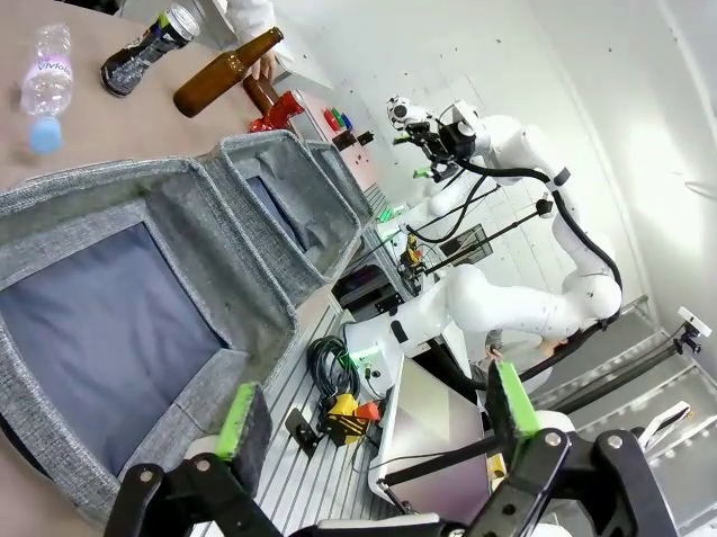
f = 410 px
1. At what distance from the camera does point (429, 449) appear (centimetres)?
94.6 cm
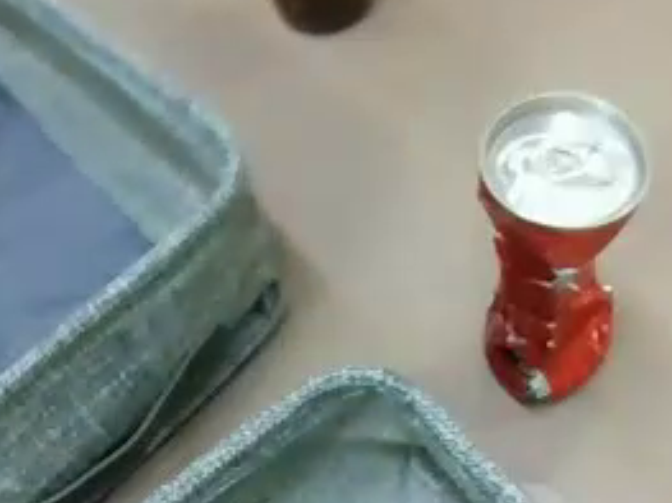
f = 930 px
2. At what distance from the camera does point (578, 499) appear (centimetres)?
34.8 cm
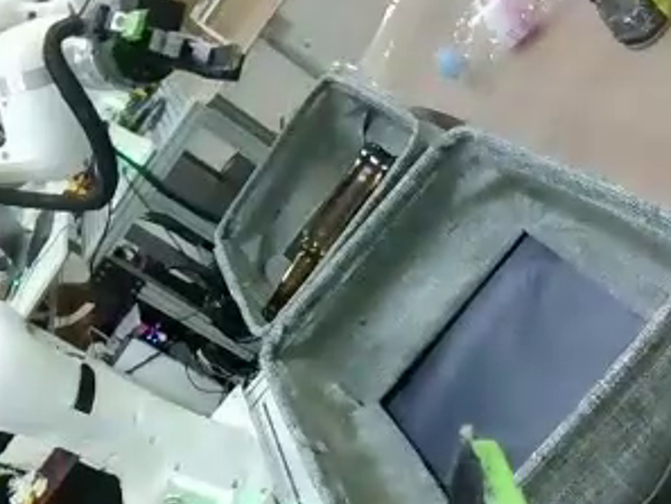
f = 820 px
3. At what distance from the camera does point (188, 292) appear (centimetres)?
249.4 cm
